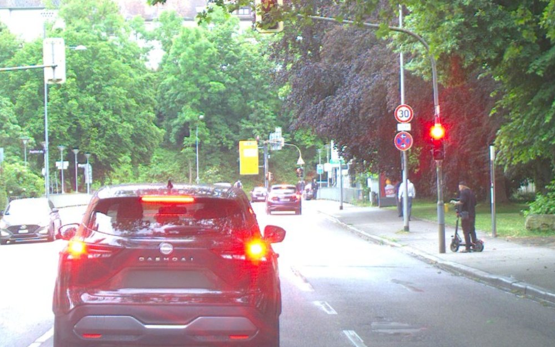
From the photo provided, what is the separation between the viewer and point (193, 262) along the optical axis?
567 inches

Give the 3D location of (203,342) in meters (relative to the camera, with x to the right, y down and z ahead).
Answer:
(-0.57, 1.29, 14.67)

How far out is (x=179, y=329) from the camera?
14487 mm

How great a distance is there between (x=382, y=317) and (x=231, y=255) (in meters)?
9.28

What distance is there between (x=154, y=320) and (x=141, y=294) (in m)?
0.23

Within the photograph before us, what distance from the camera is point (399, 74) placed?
7689cm

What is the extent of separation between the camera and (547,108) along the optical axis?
57512 millimetres

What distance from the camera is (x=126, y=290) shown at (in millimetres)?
14480

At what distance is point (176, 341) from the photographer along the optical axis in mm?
14478

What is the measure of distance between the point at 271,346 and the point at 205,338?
502mm

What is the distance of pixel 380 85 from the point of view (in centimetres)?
7695

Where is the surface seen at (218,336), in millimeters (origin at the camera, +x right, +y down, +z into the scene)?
(-447, 1226, 14517)

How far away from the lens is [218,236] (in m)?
14.6

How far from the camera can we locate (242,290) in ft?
47.7

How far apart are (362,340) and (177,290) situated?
559 centimetres

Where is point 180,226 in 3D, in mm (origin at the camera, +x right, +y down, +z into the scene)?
(-743, 404, 14630)
